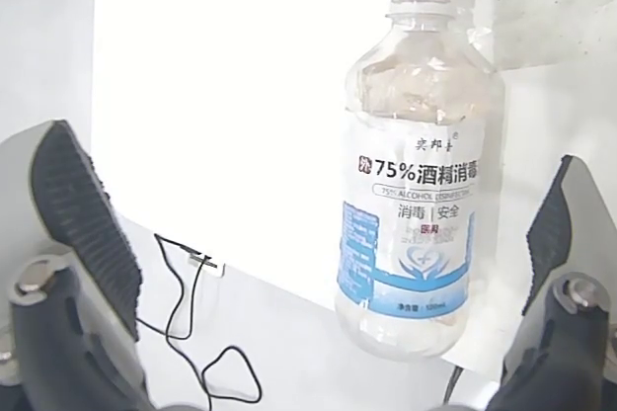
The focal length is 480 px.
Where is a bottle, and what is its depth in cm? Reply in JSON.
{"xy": [421, 94], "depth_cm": 19.7}
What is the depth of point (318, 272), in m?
0.30
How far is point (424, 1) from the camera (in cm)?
20.1
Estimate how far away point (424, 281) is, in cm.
21.0
